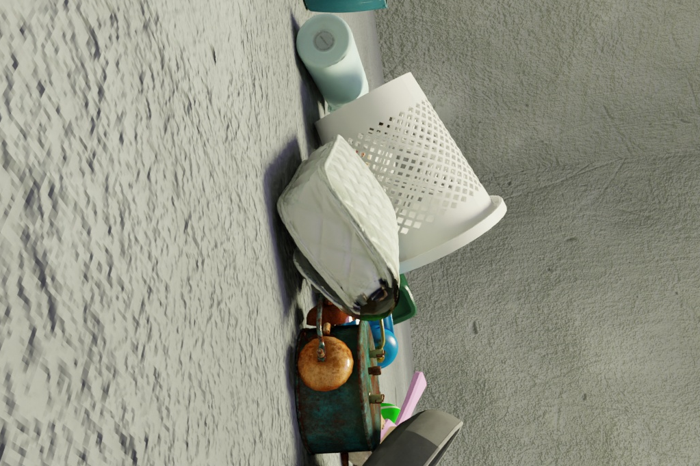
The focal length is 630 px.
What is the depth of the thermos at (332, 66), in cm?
80.0
